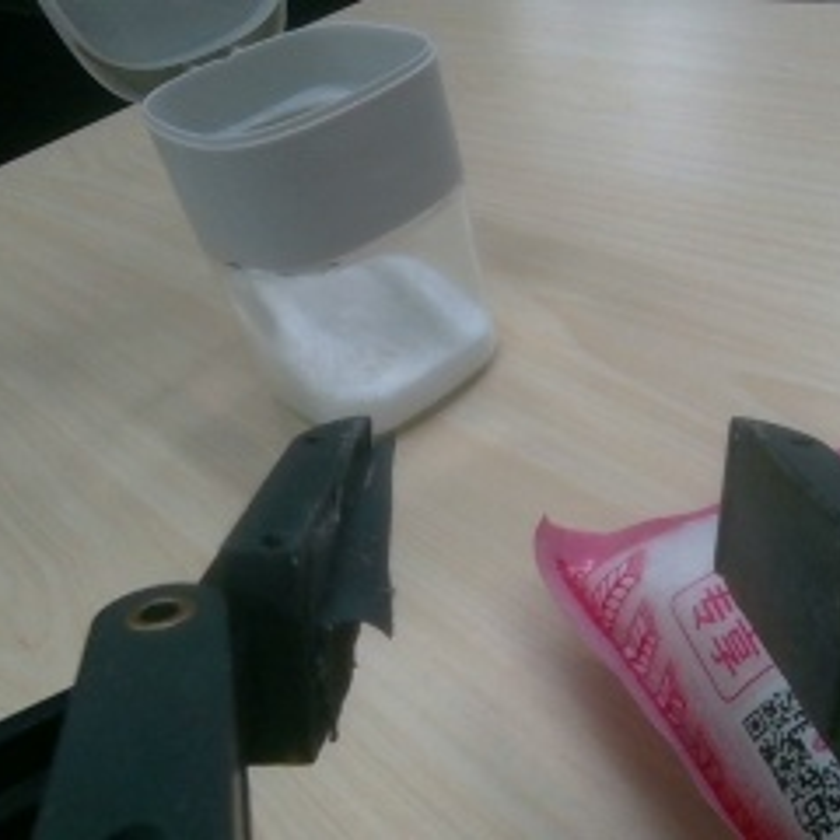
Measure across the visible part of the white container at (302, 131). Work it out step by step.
Physical span ≈ 6.9 cm
Opposite edges: (233, 272), (461, 181)
Span in pixels = √((461 - 233)² + (272 - 181)²) = 245 px
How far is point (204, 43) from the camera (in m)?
0.234
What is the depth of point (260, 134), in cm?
18.2
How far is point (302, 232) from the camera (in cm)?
19.6
